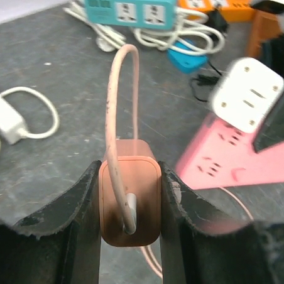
- breadth of the white adapter block at (247, 93) (inches): 2.3
- closer one (the white adapter block at (247, 93), the salmon-pink plug at (128, 196)): salmon-pink plug
